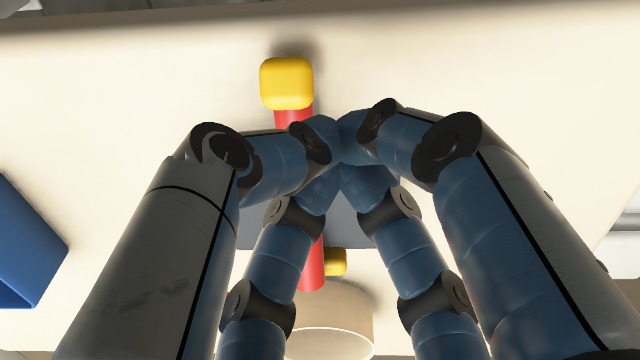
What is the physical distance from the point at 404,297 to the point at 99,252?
380 millimetres

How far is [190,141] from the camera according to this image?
0.246ft

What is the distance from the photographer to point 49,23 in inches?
9.92

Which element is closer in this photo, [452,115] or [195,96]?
[452,115]

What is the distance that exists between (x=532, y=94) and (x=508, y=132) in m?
0.031

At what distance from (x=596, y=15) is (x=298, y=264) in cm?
21.9

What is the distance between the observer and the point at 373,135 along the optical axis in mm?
106

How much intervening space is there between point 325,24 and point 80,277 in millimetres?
399

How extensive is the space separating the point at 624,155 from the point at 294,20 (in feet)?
0.831

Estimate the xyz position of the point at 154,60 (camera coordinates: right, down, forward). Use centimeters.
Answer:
(-10.4, -7.5, 24.2)

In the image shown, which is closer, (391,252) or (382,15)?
(391,252)

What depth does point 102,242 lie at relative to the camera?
0.386 meters

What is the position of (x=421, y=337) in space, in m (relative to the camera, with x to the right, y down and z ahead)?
(0.028, 0.044, 0.107)

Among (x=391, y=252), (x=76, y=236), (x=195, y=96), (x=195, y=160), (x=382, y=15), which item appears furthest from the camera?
(x=76, y=236)

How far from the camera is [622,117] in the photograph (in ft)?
0.845

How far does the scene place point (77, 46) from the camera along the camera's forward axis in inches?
9.46

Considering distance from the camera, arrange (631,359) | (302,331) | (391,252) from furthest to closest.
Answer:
(302,331)
(391,252)
(631,359)

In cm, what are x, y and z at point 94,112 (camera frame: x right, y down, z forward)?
(-15.9, -4.8, 27.3)

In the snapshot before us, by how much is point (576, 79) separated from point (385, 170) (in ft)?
0.600

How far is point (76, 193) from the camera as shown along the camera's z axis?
335 mm

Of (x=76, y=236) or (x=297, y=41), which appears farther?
(x=76, y=236)

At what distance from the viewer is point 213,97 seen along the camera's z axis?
260mm

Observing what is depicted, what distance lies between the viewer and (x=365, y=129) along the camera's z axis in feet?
0.368
